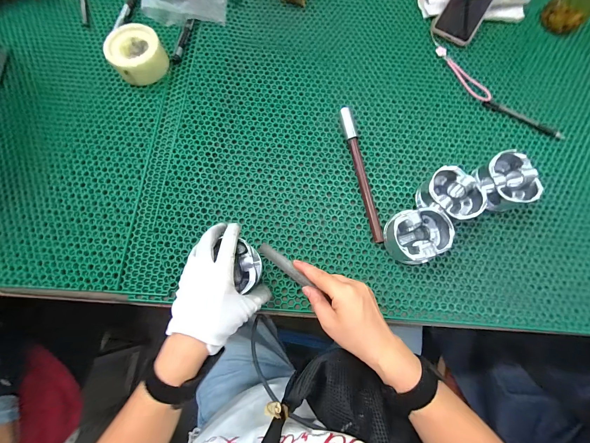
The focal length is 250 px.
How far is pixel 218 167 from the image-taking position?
446 mm

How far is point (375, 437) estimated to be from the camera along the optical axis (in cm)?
29.0

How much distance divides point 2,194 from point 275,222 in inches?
18.58

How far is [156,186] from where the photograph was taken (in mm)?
436

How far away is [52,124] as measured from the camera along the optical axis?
0.470m

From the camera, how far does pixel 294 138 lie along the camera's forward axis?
461mm

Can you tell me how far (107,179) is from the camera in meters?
0.440

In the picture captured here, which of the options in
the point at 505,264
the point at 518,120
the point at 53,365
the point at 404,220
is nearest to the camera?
the point at 404,220

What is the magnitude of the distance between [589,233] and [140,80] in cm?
83.4

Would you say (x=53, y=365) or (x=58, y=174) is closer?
(x=58, y=174)

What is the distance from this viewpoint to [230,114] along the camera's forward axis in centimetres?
47.3

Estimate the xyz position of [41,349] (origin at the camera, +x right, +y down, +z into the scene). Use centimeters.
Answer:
(-51.7, 26.1, 51.8)

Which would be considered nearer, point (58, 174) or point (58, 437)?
point (58, 174)

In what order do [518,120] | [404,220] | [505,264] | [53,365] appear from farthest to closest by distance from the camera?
[53,365] → [518,120] → [505,264] → [404,220]

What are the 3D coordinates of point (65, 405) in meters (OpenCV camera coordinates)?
(-0.511, 0.410, 0.563)

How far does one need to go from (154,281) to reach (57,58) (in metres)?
0.512

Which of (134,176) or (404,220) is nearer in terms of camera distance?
(404,220)

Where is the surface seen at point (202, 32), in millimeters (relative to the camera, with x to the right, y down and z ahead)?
(-188, -383, 514)

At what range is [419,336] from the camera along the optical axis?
0.547 meters

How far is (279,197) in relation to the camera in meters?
0.434

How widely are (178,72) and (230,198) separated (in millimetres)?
282

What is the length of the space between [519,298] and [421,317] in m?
0.161

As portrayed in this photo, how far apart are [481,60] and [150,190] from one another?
26.74 inches
